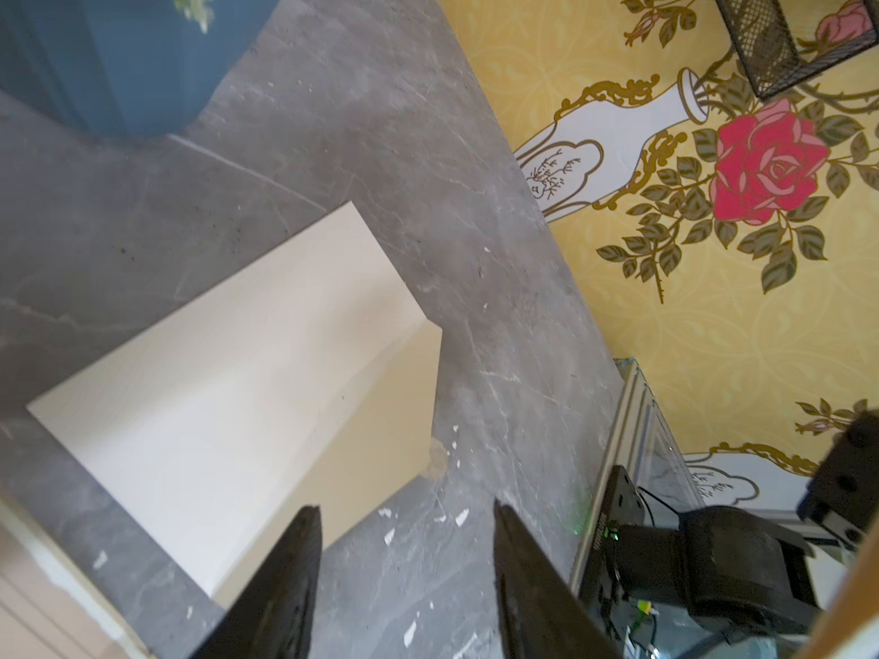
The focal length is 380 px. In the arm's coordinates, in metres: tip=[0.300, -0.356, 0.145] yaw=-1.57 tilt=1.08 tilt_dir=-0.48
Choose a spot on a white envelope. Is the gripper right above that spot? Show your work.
White envelope: at (259, 408)
Going straight down, the gripper lands at: (224, 512)
Error right in the picture ~ 0.010 m
Error up in the picture ~ 0.049 m
Picture right, in the arm's axes = (cos(yaw), sin(yaw)) = (cos(-1.57), sin(-1.57)) = (0.001, -1.000)
Picture up, in the arm's axes = (-sin(yaw), cos(yaw)) = (1.000, 0.001)
Move = error right * picture right + error up * picture up = 0.010 * (0.001, -1.000) + 0.049 * (1.000, 0.001) = (0.049, -0.010) m
Target = tip + move = (0.300, -0.356) + (0.049, -0.010) = (0.349, -0.366) m
Length of the move = sqrt(0.049**2 + (-0.010)**2) = 0.050 m
Lined up (within 0.02 m)? 0.050 >= 0.02, so no
